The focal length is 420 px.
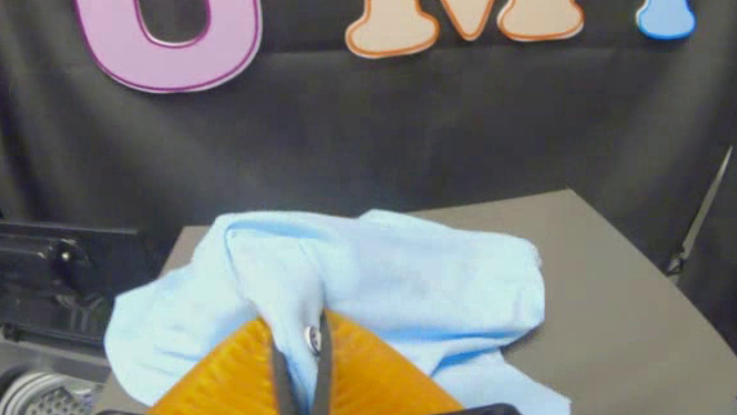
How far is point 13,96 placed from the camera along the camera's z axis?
45.5cm

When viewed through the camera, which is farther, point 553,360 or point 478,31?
point 478,31

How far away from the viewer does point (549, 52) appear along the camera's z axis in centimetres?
49.4

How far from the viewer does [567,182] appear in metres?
0.616

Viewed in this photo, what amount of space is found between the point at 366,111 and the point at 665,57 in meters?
0.503

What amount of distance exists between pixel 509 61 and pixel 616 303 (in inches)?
15.06

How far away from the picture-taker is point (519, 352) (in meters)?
0.230

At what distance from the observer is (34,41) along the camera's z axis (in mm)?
419

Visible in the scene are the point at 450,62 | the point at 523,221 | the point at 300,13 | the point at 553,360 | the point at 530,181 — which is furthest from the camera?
the point at 530,181

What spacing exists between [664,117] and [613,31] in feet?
0.684

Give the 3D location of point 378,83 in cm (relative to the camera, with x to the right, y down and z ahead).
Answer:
(1.4, -17.5, 50.1)

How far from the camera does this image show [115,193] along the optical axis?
0.578 meters

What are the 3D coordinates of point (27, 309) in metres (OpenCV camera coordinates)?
(-0.418, 0.176, 0.396)

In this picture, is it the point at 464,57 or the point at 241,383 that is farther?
the point at 464,57

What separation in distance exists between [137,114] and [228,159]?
0.150 meters

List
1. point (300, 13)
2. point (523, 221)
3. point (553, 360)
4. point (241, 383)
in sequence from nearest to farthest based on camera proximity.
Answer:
point (241, 383)
point (553, 360)
point (523, 221)
point (300, 13)

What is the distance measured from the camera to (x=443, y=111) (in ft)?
1.743

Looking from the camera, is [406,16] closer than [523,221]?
No

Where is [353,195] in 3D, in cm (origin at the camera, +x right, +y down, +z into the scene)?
(-2.1, -1.9, 59.6)

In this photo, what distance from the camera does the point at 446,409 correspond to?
0.093 metres

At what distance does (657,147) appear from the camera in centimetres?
60.1

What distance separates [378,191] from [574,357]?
0.415 metres

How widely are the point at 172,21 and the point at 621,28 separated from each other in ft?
2.043
